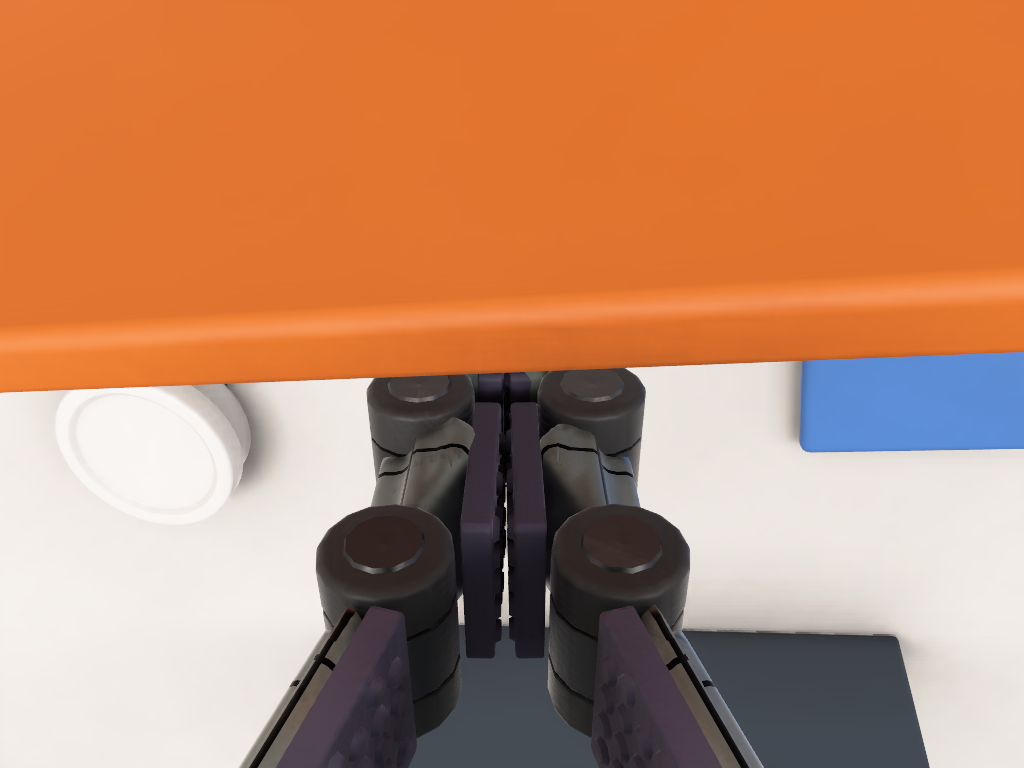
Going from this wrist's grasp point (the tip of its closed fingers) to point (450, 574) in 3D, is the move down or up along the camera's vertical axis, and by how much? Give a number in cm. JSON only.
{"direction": "down", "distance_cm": 1.8}

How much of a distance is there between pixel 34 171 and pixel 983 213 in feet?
0.311

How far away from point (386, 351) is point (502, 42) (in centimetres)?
4.0

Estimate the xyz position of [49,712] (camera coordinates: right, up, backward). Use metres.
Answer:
(-0.223, -0.159, -0.424)

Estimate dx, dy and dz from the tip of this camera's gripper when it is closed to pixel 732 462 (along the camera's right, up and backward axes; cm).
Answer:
(6.9, -2.2, -13.4)

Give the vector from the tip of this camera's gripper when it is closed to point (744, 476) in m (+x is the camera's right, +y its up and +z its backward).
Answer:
(0.074, -0.027, -0.136)

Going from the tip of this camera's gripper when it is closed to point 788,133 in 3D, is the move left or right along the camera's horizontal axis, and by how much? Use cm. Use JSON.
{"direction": "right", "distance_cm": 2.5}

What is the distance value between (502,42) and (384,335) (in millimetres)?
39

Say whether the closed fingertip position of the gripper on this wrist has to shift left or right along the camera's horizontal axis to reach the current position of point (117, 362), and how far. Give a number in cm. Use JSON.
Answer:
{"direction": "left", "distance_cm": 3.6}

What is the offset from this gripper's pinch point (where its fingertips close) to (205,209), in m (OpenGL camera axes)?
(-0.030, 0.020, 0.053)

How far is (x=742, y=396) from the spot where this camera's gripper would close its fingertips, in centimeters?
13.8

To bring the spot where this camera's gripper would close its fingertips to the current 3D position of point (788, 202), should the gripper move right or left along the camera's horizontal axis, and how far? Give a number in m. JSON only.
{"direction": "right", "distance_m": 0.023}

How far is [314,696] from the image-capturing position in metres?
0.079

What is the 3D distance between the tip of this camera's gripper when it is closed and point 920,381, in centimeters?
14.9

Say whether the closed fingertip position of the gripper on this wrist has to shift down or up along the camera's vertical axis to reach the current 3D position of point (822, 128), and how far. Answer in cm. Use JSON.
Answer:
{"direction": "up", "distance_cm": 2.4}

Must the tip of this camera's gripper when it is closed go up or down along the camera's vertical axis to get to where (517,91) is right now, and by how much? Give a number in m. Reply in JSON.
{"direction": "up", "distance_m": 0.032}

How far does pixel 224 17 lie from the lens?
0.362 ft

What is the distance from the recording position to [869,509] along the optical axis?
10.83 inches

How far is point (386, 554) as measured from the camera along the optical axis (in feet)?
0.301

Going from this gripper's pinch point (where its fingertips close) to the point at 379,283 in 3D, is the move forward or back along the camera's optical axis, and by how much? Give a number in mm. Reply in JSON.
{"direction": "back", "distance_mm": 64}
